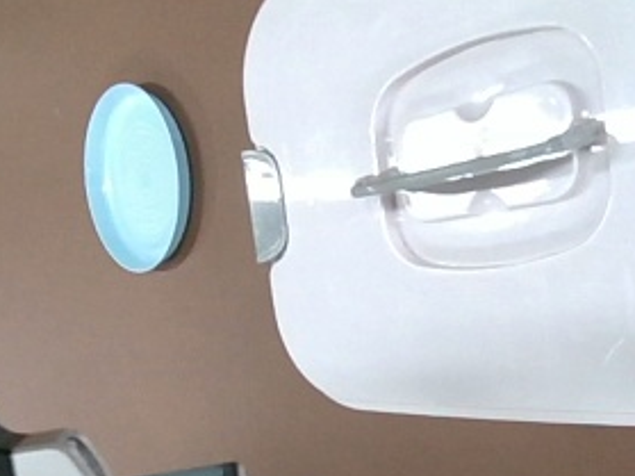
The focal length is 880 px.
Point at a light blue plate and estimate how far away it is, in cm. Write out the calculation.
Location: (139, 183)
Edges: (137, 87), (137, 272)
Size in pixels = 272 - 87 = 185 px
Real size ≈ 18.4 cm
Depth = focal length · real size / size in pixels = 880 · 18.4 / 185 = 87.5 cm
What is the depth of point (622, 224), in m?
0.35
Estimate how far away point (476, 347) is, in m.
0.41
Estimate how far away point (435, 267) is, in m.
0.42
